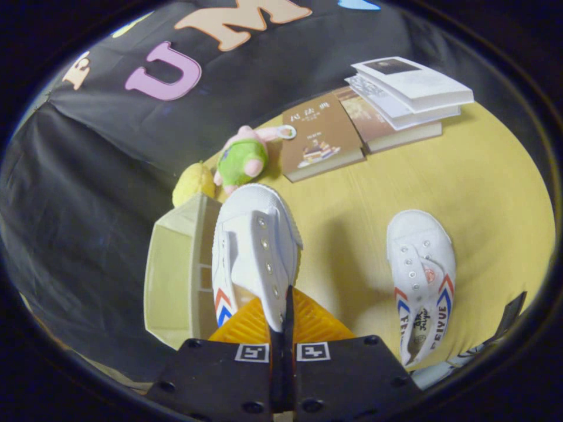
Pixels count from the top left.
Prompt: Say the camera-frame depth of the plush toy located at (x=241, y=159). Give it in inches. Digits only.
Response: 15.8

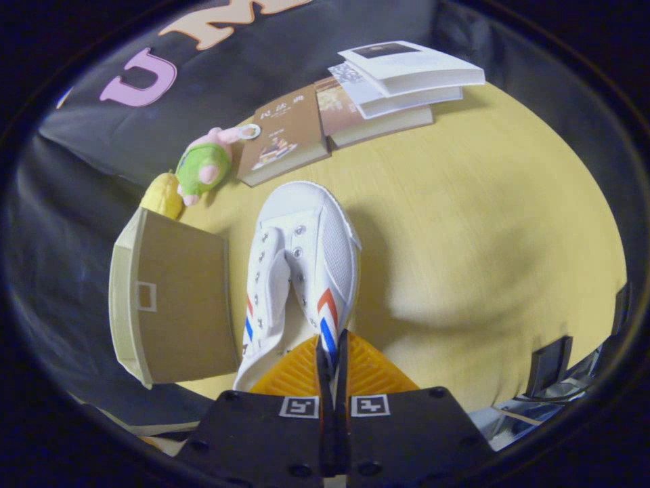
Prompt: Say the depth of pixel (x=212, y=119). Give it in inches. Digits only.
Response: 23.4

